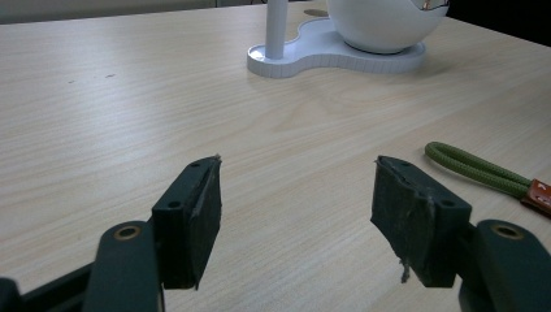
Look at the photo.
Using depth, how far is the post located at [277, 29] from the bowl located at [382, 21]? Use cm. About 10.7 cm.
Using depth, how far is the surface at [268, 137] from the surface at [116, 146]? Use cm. About 10.5 cm.
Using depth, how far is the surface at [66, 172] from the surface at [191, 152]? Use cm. About 7.3 cm.
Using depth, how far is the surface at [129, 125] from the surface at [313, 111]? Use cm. About 14.7 cm.
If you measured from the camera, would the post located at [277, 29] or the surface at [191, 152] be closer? The surface at [191, 152].
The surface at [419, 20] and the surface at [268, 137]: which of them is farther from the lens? The surface at [419, 20].
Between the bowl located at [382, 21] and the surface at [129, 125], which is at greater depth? The bowl located at [382, 21].
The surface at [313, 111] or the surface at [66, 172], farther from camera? The surface at [313, 111].
